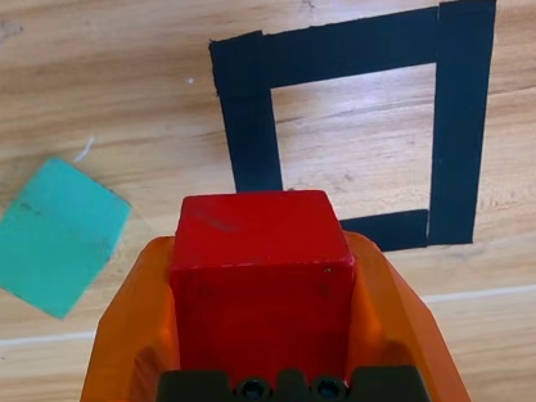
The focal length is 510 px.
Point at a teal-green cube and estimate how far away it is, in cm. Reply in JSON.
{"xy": [53, 240], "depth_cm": 18.3}
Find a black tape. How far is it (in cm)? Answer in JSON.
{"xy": [450, 35], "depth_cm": 18.3}
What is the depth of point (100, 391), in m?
0.088
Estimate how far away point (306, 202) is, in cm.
12.9
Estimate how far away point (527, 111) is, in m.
0.195
